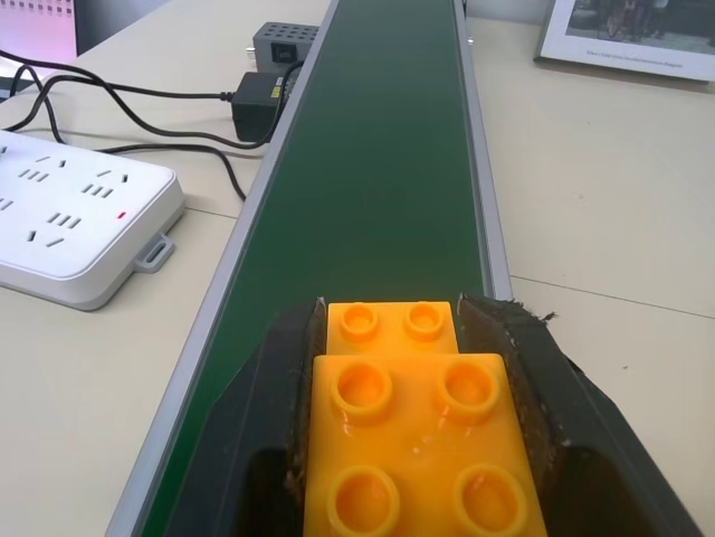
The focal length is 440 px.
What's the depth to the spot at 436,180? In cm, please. Close to 18.5 centimeters.
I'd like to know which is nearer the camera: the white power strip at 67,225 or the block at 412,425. It looks like the block is nearer.
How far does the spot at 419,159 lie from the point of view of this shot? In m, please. About 0.195 meters.
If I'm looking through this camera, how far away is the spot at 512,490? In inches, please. Around 2.4 inches.
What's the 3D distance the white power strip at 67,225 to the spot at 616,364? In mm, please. Roughly 284 millimeters.
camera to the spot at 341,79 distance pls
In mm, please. Estimated at 245 millimeters.
